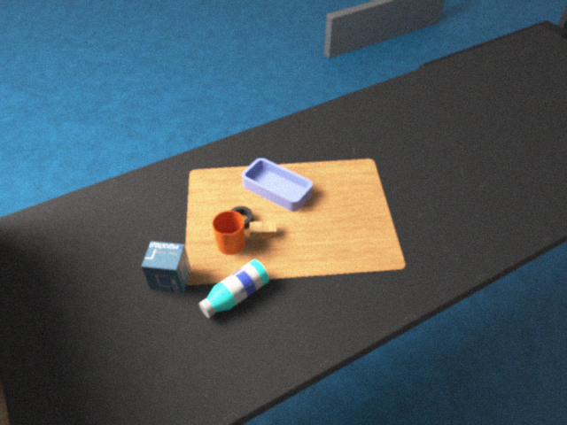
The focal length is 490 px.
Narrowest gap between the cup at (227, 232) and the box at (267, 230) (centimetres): 1.1
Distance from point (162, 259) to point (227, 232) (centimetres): 16.7
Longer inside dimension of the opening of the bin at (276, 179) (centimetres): 13.2
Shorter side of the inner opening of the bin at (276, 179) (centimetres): 6.2
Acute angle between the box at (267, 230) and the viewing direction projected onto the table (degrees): 88
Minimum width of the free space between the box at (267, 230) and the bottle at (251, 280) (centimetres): 7.4
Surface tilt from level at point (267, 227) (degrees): 2
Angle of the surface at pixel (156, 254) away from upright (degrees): 90
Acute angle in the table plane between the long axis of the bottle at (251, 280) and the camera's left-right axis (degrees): 41
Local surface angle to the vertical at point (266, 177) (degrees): 90
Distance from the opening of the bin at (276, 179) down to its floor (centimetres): 2.4
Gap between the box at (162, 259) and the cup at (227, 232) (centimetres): 6.3
